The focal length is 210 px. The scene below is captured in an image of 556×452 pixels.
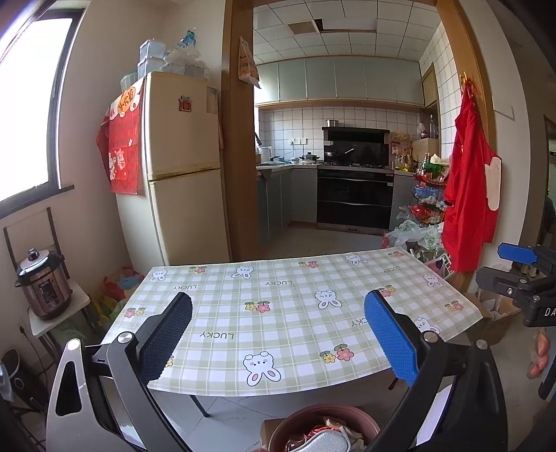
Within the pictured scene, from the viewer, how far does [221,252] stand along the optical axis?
1285 mm

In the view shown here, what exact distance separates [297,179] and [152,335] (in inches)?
100.15

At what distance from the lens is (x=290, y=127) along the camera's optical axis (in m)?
2.853

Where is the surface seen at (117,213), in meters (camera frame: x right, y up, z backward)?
(-1.058, 0.118, -1.137)

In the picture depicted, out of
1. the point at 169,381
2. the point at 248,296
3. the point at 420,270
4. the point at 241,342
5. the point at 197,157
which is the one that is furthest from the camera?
the point at 197,157

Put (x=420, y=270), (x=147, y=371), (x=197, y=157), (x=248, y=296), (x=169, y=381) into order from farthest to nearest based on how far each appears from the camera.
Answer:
(x=197, y=157) > (x=420, y=270) > (x=248, y=296) > (x=169, y=381) > (x=147, y=371)

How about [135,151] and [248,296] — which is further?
[135,151]

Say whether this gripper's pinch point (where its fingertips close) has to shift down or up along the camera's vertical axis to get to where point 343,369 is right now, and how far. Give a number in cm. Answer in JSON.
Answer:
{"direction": "down", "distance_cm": 27.6}

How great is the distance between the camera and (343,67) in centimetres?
199.7

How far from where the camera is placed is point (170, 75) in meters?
0.687

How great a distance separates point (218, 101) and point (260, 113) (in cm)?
203.5

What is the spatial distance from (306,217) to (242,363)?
7.604 ft

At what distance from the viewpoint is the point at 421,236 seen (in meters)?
1.456

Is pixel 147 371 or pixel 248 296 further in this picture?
pixel 248 296

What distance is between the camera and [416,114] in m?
2.112

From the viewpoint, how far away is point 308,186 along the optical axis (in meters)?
2.498

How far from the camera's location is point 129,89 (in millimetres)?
675

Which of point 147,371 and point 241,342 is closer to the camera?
point 147,371

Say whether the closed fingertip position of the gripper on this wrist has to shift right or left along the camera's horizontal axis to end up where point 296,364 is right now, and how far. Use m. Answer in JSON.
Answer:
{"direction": "right", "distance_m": 0.045}

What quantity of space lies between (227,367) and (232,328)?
0.135 m

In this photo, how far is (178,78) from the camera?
0.729 meters

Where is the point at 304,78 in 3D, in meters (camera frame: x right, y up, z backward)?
(0.360, 1.960, -2.231)

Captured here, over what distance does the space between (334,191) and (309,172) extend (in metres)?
0.375

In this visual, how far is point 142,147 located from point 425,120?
109.86 inches

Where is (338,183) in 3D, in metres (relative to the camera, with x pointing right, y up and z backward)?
(0.718, 0.548, -2.368)

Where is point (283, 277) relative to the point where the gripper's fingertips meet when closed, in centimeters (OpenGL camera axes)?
(2.6, -13.6, -65.0)

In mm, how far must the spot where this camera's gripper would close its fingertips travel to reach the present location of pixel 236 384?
389
